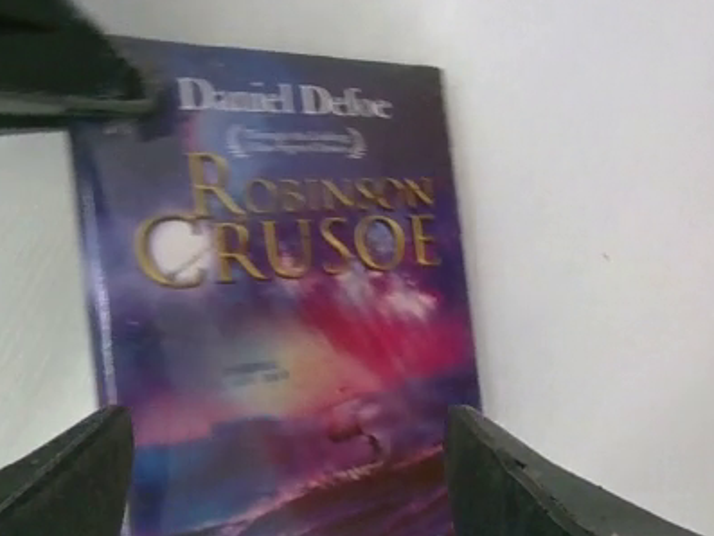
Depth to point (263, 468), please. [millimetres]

approximately 227 mm

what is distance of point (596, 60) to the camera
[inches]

approximately 12.7 in

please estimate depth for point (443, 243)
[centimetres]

approximately 28.7 cm

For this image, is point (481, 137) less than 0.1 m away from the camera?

no

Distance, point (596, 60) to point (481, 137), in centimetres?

approximately 6.1 cm

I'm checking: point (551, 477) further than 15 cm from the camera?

no

